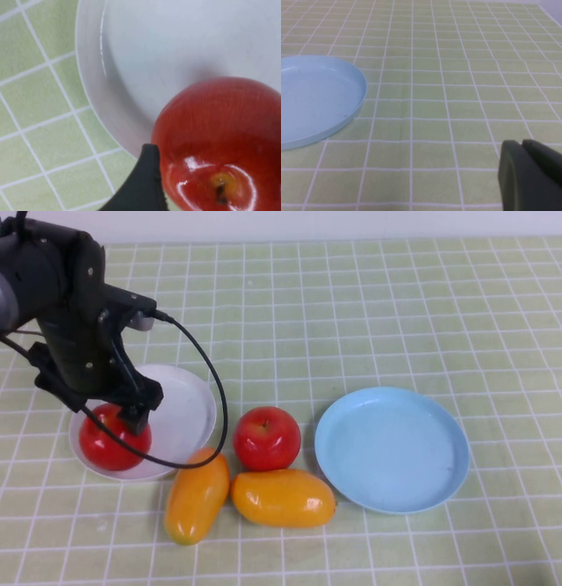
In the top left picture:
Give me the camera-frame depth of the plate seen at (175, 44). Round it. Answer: 7 inches.
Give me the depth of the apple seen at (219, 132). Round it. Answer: 4 inches.
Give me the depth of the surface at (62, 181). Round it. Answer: 9 inches.
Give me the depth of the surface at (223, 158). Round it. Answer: 4 inches.
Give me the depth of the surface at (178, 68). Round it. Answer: 7 inches.
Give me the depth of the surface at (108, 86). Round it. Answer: 8 inches.
